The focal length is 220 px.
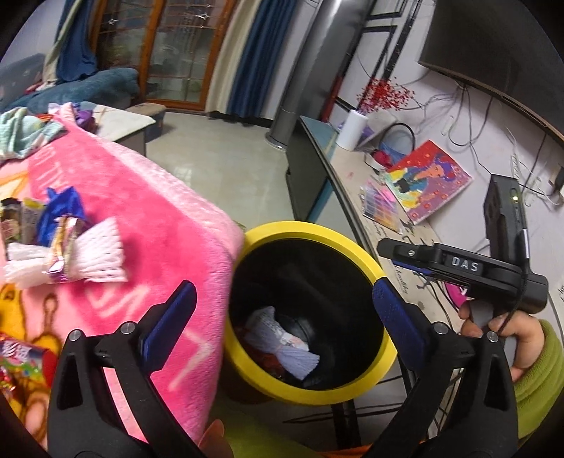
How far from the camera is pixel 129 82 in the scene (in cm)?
133.5

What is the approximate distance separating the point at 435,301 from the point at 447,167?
516 millimetres

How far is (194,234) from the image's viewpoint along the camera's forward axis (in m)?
0.209

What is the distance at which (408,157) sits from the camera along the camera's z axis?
2.588ft

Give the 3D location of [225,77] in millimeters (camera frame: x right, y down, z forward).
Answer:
(-495, -1309, 1563)

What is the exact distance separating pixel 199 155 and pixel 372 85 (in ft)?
3.812

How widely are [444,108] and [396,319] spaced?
1004mm

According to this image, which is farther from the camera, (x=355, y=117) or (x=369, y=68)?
(x=369, y=68)

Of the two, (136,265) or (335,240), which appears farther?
(335,240)

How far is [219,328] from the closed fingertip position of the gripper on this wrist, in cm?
8.0

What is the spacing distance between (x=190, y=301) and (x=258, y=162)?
4.933ft

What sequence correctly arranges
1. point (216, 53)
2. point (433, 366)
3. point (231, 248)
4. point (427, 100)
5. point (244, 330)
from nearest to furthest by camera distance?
point (433, 366) → point (231, 248) → point (244, 330) → point (427, 100) → point (216, 53)

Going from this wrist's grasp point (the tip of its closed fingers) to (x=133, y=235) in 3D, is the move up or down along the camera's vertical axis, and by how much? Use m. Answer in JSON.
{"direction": "up", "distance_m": 0.023}

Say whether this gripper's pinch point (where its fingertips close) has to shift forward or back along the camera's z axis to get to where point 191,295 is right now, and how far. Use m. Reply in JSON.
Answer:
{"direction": "back", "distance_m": 0.031}

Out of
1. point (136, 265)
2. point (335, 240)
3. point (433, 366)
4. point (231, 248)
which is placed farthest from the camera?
point (335, 240)

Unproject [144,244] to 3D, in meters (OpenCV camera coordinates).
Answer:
(-0.133, 0.019, 0.180)

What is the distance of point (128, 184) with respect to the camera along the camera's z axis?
229 mm

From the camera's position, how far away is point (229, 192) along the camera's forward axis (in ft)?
3.859

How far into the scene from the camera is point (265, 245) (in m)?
0.323

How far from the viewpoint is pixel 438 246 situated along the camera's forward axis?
0.133m

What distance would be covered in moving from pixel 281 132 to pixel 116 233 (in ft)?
5.870

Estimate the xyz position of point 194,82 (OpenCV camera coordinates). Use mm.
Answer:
(-921, -1499, 1794)

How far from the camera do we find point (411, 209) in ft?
2.261

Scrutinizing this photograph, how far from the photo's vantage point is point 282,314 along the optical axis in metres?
0.470

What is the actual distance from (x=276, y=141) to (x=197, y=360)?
185.0 cm

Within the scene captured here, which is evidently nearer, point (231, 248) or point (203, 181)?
point (231, 248)

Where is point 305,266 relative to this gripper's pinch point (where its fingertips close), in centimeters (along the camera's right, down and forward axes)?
(4.3, 4.1, 25.0)
